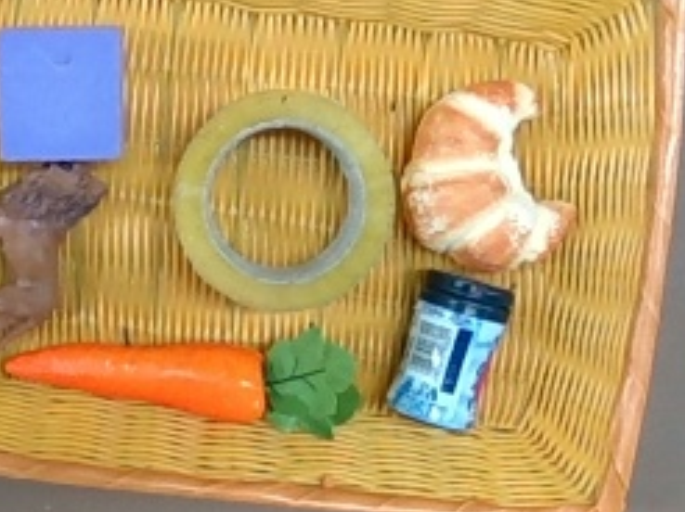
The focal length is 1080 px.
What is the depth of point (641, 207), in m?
0.529
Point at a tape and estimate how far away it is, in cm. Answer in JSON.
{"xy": [335, 271], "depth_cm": 54.7}
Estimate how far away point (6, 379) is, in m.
0.591
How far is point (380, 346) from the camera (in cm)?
59.3
